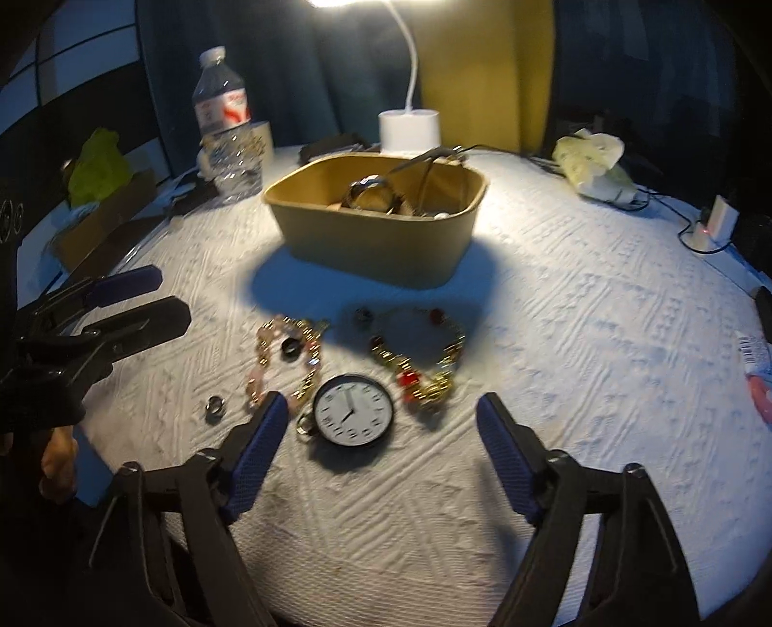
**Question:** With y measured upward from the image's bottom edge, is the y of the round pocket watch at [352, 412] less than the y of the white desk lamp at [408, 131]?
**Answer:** yes

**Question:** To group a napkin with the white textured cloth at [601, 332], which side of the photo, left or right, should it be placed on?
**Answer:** right

